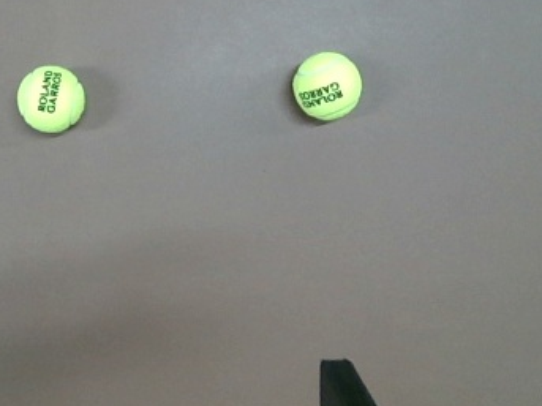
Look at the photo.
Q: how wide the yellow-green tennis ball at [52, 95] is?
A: It's about 65 mm across.
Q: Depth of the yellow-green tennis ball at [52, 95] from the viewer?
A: 607 mm or so.
